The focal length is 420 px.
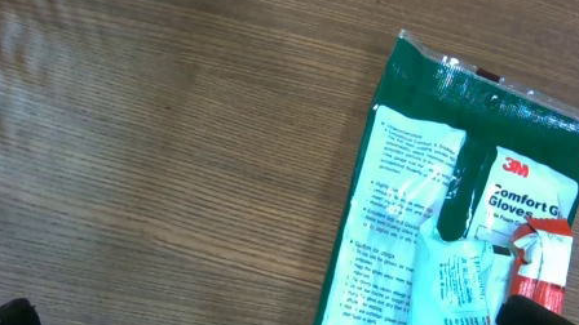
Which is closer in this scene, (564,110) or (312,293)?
(312,293)

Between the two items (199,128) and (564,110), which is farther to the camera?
(564,110)

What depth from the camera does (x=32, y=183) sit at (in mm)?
211

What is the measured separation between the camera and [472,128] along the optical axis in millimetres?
242

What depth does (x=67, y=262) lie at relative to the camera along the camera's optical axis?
20.8cm

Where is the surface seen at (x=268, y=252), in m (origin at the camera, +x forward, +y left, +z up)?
(0.225, 0.012, -0.049)

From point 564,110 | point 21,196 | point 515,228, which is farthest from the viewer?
point 564,110

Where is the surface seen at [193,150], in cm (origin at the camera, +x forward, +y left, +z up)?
(22.8, 5.3, 0.7)

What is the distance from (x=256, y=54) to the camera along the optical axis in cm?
24.4

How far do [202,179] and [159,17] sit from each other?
0.096 m

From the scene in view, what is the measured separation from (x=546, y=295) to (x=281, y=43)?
0.616ft

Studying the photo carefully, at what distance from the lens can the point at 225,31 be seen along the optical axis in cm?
24.3

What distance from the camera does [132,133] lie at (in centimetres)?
22.4

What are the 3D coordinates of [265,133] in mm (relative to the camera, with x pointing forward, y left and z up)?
(237, 14, 16)

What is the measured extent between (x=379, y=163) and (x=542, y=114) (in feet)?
0.367

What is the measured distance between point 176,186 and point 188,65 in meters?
0.069

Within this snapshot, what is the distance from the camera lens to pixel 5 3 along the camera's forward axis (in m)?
0.225

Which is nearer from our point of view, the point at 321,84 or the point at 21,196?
the point at 21,196

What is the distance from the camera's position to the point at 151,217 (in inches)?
8.60

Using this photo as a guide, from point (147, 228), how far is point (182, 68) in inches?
3.55

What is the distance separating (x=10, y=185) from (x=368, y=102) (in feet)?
0.655

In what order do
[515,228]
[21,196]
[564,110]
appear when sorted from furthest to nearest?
1. [564,110]
2. [515,228]
3. [21,196]

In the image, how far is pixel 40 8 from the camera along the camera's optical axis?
22.7 centimetres
